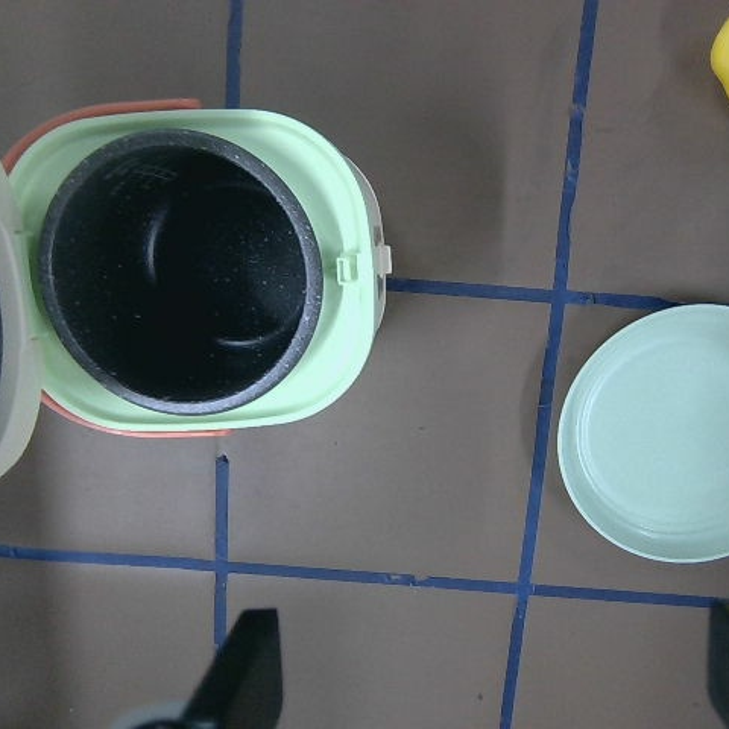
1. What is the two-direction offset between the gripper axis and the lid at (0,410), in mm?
216 to the left, 22 up
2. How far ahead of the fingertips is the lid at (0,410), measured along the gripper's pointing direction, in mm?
169
